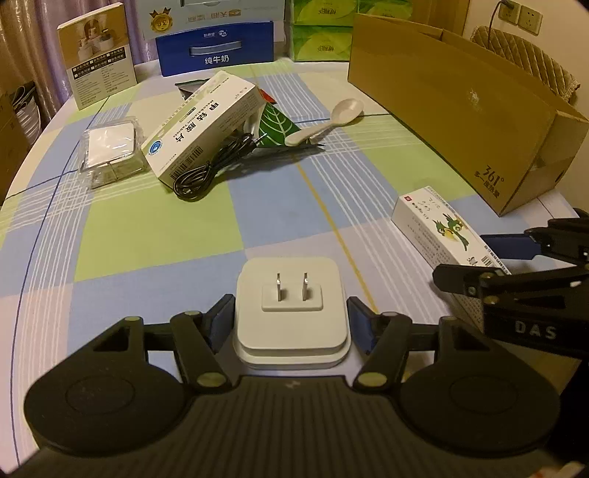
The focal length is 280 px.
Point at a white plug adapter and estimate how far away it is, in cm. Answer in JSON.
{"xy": [291, 317], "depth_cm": 12.9}
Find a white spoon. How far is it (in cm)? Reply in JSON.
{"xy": [346, 110], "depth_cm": 32.8}
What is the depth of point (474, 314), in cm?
15.4
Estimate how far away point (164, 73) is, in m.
0.430
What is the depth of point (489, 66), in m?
0.170
